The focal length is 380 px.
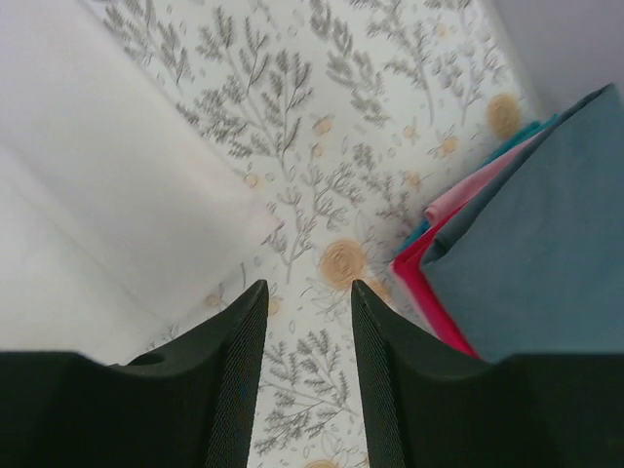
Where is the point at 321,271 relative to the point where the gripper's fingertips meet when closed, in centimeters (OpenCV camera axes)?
(0.8, 0.7, 14.8)

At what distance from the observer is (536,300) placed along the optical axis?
0.255 meters

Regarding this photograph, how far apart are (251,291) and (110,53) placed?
7.79 inches

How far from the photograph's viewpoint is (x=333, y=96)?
0.944ft

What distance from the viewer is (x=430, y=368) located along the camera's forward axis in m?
0.068

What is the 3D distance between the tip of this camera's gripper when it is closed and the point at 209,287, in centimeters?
14.1

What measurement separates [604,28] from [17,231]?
43.9 cm

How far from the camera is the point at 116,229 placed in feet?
0.806

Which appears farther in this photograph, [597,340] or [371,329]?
[597,340]

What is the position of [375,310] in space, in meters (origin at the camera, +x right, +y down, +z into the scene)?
(0.018, 0.021, 0.110)

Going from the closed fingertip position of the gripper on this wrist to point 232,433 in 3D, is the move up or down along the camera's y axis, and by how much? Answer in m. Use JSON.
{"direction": "down", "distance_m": 0.023}

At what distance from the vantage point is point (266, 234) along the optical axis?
0.280 m

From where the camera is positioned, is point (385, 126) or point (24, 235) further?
point (385, 126)

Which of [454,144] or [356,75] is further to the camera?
[454,144]

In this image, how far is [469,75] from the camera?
328 millimetres

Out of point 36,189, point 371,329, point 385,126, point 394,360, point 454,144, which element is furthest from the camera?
point 454,144

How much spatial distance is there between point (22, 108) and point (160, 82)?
0.079 m

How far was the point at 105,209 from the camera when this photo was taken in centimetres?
24.2

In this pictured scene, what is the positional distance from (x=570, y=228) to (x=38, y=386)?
0.310 metres

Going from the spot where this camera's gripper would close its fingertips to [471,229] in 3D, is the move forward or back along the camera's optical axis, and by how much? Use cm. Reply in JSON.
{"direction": "forward", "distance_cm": 8.9}

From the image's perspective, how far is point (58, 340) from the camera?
0.787ft

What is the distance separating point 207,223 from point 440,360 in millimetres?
217

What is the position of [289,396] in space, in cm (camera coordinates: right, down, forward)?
(-1.8, 12.3, 29.8)

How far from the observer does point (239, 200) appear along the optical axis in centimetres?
27.1

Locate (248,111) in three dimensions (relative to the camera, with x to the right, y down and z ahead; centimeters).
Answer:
(-4.5, -8.8, 26.7)

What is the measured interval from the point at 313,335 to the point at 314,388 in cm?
4.4

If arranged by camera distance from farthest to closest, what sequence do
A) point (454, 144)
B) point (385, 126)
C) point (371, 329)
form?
point (454, 144) > point (385, 126) > point (371, 329)
